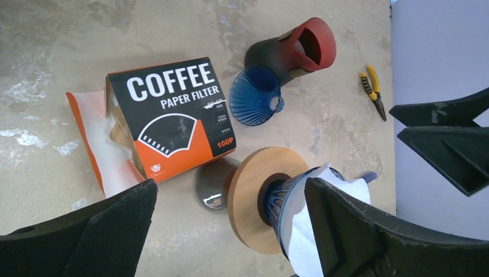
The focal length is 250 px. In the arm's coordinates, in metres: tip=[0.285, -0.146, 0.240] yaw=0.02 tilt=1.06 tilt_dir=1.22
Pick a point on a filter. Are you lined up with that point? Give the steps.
Filter: at (255, 99)
Spot straight below the gripper: (147, 172)
Error right in the image ≈ 0.162 m
Error up in the image ≈ 0.123 m
Image right, in the arm's axes = (cos(yaw), sin(yaw)) = (cos(0.02), sin(0.02)) = (1.000, 0.020)
Image up, in the arm's axes = (-sin(yaw), cos(yaw)) = (-0.020, 1.000)
Move = error right × image right + error up × image up = 0.162 × (1.000, 0.020) + 0.123 × (-0.020, 1.000) = (0.160, 0.126) m
New position = tip + move = (0.285, -0.146) + (0.160, 0.126) = (0.445, -0.020) m
Length of the move = √(0.160² + 0.126²) = 0.204 m
Lined up (within 0.02 m)? 0.204 ≥ 0.02, so no
